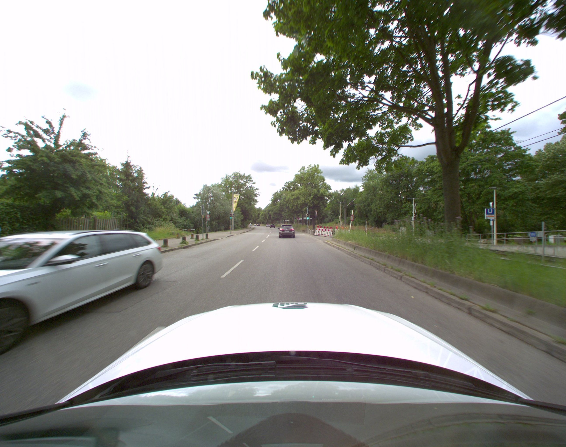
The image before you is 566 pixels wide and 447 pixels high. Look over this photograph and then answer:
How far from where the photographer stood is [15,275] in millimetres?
2980

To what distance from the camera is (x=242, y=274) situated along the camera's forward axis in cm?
661

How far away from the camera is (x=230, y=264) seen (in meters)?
8.16

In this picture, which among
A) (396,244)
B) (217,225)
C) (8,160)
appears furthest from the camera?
(217,225)

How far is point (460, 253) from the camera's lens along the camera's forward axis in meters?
5.28

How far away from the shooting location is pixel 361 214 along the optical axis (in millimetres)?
57788

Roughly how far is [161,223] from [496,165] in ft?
134

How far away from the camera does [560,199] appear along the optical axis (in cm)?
2874

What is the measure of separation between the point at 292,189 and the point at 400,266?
39210 millimetres

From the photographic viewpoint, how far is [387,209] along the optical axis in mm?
41949

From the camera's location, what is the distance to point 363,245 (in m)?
10.4

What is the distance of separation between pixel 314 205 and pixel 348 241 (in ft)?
74.0

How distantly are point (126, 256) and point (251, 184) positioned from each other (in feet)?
197

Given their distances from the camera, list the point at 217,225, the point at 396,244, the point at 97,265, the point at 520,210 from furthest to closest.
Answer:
the point at 217,225 > the point at 520,210 > the point at 396,244 > the point at 97,265

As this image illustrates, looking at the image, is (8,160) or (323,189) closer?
(8,160)

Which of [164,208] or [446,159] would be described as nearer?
[446,159]

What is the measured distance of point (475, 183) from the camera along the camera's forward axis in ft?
83.5

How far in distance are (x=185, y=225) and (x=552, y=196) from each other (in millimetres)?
60148

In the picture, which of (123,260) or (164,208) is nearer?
(123,260)

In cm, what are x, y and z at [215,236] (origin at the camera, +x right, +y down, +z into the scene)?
(-834, 169, 2461)

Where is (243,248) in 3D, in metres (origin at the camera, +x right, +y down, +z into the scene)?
(-2.70, 1.63, 13.16)

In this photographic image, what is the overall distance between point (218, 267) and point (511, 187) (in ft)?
109

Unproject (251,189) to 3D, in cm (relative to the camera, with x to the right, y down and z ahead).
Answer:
(-1100, -1004, 6512)
